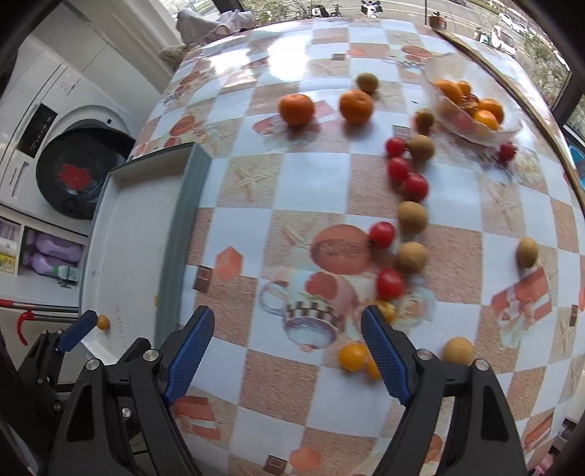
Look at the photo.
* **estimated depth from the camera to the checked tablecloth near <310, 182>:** 7.9 inches
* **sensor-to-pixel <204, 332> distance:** 3.9 inches
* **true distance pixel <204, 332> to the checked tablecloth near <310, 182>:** 6.2 inches
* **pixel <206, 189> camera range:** 9.3 inches
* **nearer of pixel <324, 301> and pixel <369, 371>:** Pixel <369, 371>
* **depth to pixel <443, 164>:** 6.5 inches
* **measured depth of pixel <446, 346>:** 5.3 inches
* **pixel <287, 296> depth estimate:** 7.2 inches
